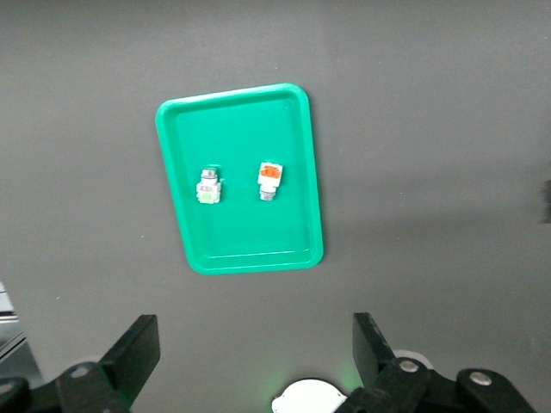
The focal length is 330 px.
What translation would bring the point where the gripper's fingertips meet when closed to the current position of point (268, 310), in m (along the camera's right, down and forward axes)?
(-0.011, 0.147, 0.534)

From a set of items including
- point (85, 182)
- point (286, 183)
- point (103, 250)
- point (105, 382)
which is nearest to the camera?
point (105, 382)

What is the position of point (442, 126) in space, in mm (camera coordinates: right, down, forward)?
(272, -139, 551)

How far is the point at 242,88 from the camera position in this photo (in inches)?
22.36

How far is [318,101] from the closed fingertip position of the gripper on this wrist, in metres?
0.473

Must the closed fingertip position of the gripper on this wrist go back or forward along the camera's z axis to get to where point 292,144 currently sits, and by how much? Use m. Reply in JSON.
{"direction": "forward", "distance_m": 0.422}

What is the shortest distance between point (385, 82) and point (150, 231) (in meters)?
0.517

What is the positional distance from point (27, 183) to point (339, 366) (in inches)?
29.76

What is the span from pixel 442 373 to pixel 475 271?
9.64 inches

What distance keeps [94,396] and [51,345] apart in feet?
2.979

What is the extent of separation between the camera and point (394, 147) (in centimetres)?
57.0

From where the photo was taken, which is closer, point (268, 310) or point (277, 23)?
point (277, 23)

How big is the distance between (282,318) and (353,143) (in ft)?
1.264

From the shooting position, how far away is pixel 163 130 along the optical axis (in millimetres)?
577

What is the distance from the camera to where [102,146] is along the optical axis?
628 millimetres

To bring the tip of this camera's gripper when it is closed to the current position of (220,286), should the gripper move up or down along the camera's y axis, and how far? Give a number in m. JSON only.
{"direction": "down", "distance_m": 0.095}

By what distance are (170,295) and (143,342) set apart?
0.620 m

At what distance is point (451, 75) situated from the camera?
0.526 meters

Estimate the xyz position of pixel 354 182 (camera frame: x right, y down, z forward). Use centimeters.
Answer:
(13.6, -4.9, 59.6)

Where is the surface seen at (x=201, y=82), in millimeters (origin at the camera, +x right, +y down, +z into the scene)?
(-131, -221, 572)

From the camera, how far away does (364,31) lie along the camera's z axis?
1.708 feet

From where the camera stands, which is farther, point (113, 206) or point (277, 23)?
point (113, 206)

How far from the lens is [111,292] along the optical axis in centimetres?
72.9

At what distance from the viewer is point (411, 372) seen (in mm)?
101

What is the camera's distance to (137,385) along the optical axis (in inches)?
5.07

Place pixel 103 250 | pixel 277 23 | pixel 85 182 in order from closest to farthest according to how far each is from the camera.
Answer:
pixel 277 23 → pixel 85 182 → pixel 103 250

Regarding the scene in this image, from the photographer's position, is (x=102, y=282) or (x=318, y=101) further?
(x=102, y=282)
